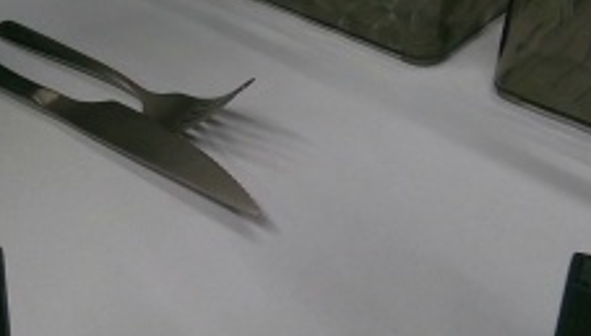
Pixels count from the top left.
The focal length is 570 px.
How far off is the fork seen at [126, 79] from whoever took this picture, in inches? Approx. 9.6 in.
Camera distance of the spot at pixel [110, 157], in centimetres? Approx. 21.2 cm.
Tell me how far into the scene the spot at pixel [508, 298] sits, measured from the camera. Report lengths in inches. Approx. 6.1 in.
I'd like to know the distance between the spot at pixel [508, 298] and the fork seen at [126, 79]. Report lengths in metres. Approx. 0.174 m.
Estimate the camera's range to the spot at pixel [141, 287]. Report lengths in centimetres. Approx. 16.6 cm.
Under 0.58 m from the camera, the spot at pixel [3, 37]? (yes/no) Yes.
